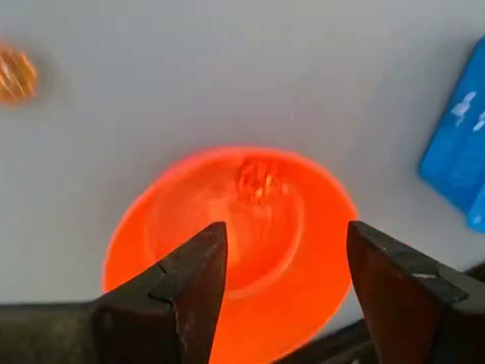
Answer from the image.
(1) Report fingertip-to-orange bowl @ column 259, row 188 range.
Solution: 7.0 centimeters.
